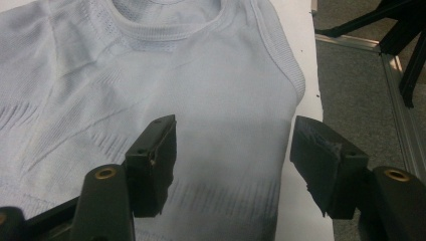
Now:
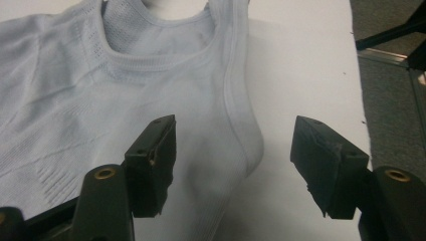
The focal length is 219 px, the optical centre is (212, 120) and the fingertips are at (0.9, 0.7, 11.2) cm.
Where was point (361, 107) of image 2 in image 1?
[316, 83]
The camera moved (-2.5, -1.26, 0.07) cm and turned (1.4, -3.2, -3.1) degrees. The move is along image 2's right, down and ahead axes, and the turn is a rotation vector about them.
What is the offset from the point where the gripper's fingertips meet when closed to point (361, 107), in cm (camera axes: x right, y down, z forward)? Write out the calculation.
Match in image 1: (316, 83)
Lens distortion: small
With the camera's turn undone = (316, 83) rotated by (-1.4, 3.2, 3.1) degrees = (333, 94)
Parallax in x = 333 - 361 = -28 px
Pixels from centre = 333 - 212 = 121 px
Depth = (focal length * move right - pixels from centre * move ahead) / parallax = (219 * (-2.5) - 121 * 0.07) / (-28) = (-547.5 - 8.47) / (-28) = -555.97 / (-28) = 19.9 cm
Right of the camera = (x - centre x) * depth / focal length = (361 - 212) * 19.9 / 219 = 13.5 cm
Down from the camera = (y - centre y) * depth / focal length = (107 - 120) * 19.9 / 219 = -1.2 cm
Offset = (right, down, depth) - fingertips = (13.5, -1.2, 19.9) - (0.9, 0.7, 11.2) = (12.6, -1.9, 8.7) cm
Would closing now pinch that exact spot? no
